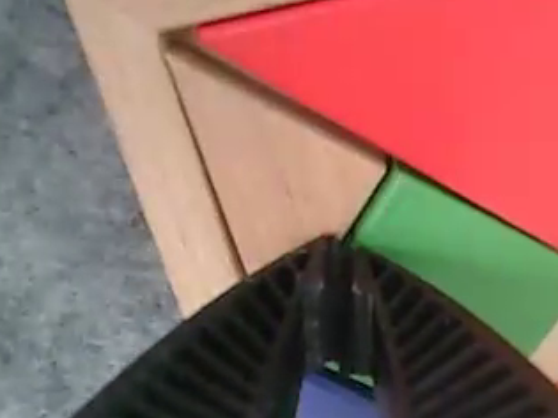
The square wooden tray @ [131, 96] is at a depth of 11.6 centimeters.
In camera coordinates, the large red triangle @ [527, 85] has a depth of 10.9 centimeters.
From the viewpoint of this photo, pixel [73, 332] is 14.4 centimeters away.
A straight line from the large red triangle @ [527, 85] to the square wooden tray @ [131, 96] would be 5.6 centimeters long.
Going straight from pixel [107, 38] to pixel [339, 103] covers 3.3 centimeters.
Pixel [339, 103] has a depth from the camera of 11.3 centimeters.
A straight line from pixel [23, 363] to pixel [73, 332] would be 1.1 centimeters long.
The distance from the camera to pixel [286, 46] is 11.0 centimeters.
